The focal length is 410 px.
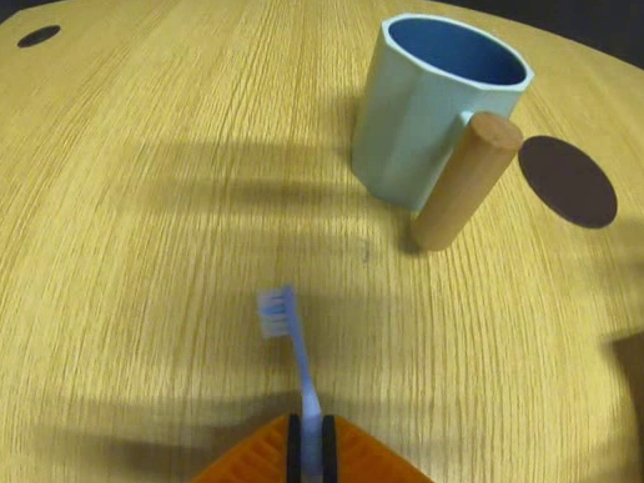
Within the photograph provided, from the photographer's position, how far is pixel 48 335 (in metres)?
0.17

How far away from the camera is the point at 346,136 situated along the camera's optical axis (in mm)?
275

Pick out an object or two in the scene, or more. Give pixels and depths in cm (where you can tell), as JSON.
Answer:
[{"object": "dark round coaster", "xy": [568, 181], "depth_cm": 28.0}, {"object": "light blue cup", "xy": [429, 109], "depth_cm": 17.4}, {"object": "toothbrush", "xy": [287, 323]}]

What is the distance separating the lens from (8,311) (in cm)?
17.3

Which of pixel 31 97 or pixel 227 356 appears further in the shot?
pixel 31 97

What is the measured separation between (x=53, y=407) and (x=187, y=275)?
110mm

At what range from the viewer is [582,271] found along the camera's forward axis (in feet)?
0.75

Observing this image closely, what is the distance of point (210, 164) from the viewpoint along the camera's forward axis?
250 mm

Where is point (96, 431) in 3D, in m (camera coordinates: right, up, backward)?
(-0.107, -0.102, -0.148)

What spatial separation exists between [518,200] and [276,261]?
0.577 feet

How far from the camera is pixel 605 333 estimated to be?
0.20 meters

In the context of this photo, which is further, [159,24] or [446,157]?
[159,24]

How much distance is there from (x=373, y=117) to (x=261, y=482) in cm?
19.6

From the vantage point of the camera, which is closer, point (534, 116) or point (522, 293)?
point (522, 293)

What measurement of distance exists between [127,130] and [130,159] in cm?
3.8

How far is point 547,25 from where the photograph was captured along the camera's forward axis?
17.56 inches

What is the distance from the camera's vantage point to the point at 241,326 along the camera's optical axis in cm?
18.9

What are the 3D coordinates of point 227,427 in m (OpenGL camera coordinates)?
(-0.042, -0.096, -0.160)
